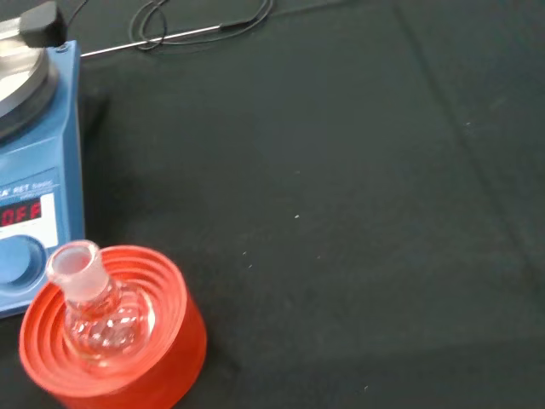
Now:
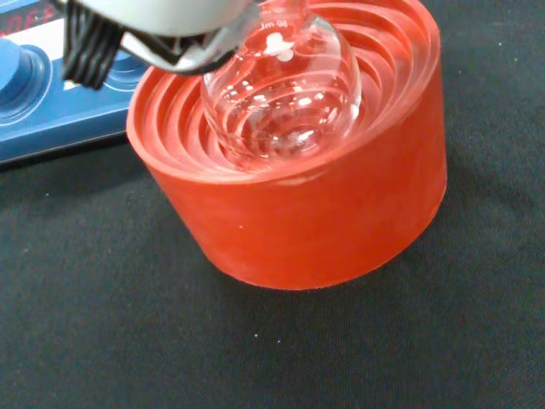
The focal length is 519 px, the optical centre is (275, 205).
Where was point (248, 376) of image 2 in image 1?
out of view
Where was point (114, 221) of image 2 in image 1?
[6, 385]
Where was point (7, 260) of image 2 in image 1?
out of view
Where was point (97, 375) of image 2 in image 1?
out of view
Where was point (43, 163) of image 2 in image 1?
out of view
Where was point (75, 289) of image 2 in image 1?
out of view
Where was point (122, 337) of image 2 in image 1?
out of view
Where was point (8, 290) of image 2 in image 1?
out of view
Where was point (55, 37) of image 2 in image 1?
out of view
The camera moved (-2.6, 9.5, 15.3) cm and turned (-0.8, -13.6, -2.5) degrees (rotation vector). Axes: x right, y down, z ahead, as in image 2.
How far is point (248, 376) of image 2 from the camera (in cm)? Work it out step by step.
Match in image 1: out of view, so can't triangulate
Depth ≈ 14.7 cm
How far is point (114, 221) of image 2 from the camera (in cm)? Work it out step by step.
Match in image 1: (6, 385)
Lens distortion: small
Corrected for the turn = (6, 385) rotated by (0.8, 13.6, 2.5) degrees = (142, 353)
Disparity in y = 353 − 221 = 132 px
Pixels from centre = 353 − 205 = 148 px
Depth = (focal length × move down − pixels from centre × move ahead) / disparity = (519 × 9.5 − 148 × 15.3) / 132 = (4930.5 − 2264.4) / 132 = 2666.1 / 132 = 20.2 cm
